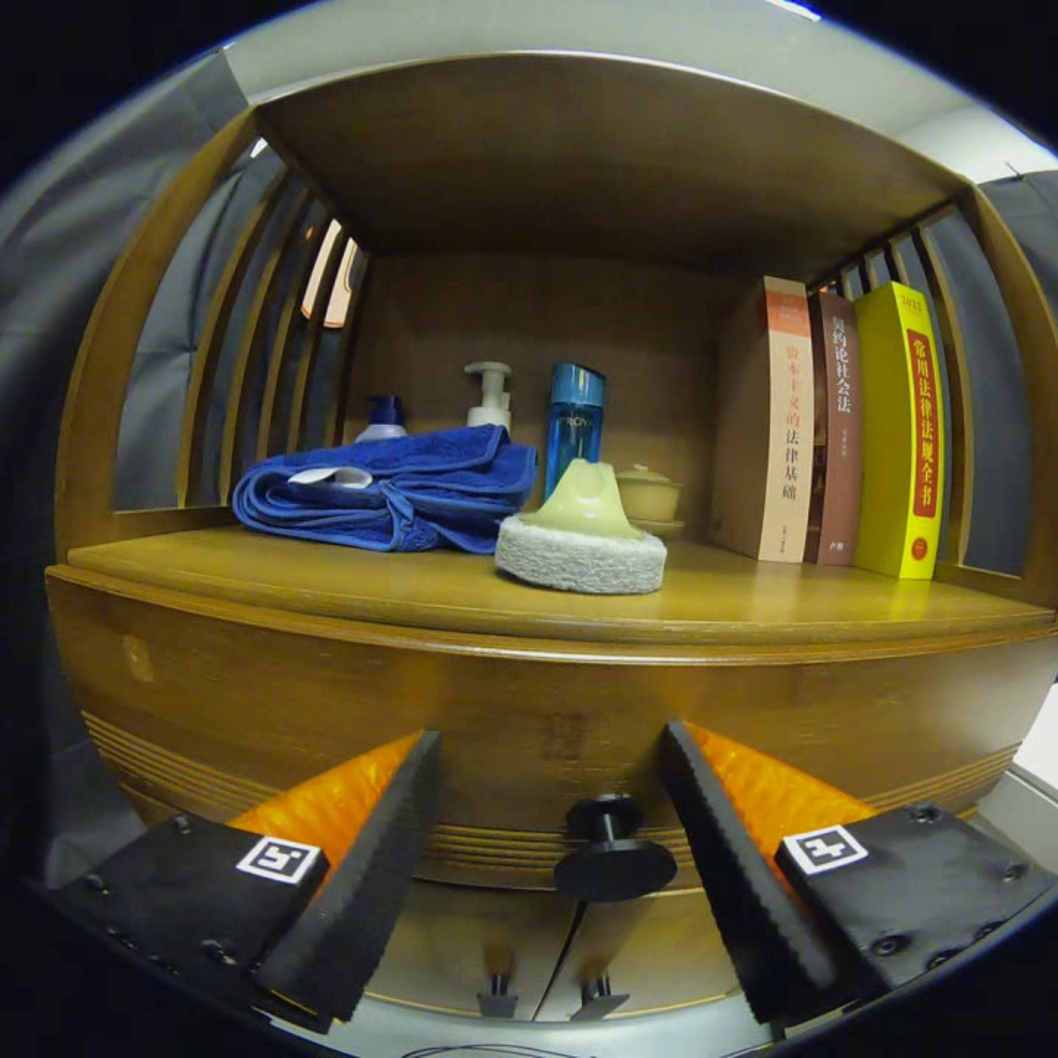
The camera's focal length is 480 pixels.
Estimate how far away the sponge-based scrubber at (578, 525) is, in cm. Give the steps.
Physical span ≈ 6.5 cm
Endpoints: (520, 514), (662, 542)
Span in the image = √((662 − 520)² + (542 − 514)²) = 145 px
Distance from the camera = focal length × physical span / span in the image = 480 × 6.5 / 145 = 21.5 cm
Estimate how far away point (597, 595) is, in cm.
20.2
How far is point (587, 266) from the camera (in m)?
0.493
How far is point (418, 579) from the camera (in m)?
0.202
